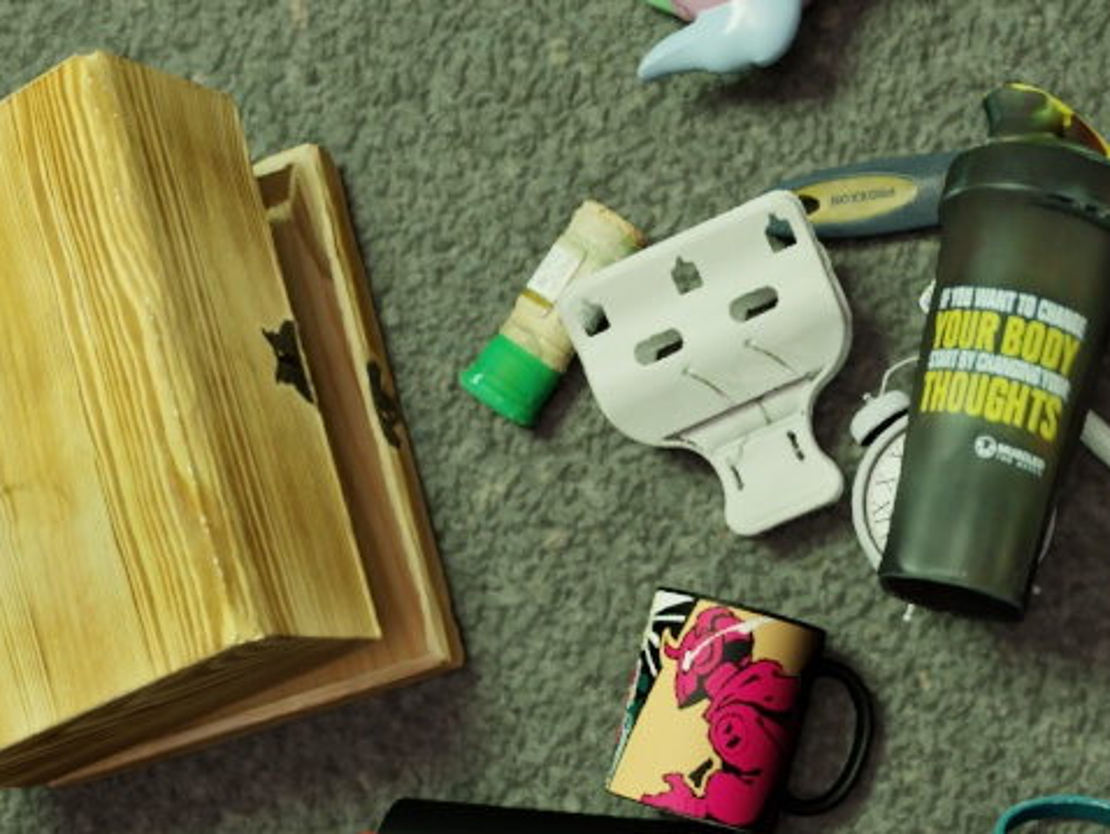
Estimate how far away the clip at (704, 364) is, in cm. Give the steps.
Edges: (672, 237), (798, 518)
True size ≈ 14.7 cm
Size in pixels = sqrt((798 - 672)^2 + (518 - 237)^2) = 308 px
Focal length ≈ 2130 px
Distance = focal length * true size / size in pixels = 2130 * 14.7 / 308 = 101.7 cm
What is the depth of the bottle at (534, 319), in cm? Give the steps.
Edges: (622, 218), (491, 410)
True size ≈ 11.3 cm
Size in pixels = sqrt((622 - 491)^2 + (410 - 218)^2) = 232 px
Distance = focal length * true size / size in pixels = 2130 * 11.3 / 232 = 103.7 cm
